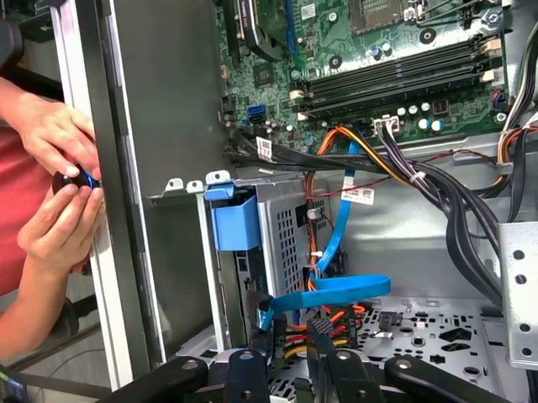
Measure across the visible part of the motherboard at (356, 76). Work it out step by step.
Real span ≈ 24.7 cm
Edges: (221, 76), (503, 76)
Apparent span = 503 - 221 = 282 px
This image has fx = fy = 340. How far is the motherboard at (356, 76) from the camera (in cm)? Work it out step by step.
Depth = focal length * real span / apparent span = 340 * 24.7 / 282 = 29.8 cm
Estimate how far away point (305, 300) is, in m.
0.156
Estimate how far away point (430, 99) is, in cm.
26.3
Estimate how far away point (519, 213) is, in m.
0.200
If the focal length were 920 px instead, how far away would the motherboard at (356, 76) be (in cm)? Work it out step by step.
Depth = focal length * real span / apparent span = 920 * 24.7 / 282 = 80.6 cm
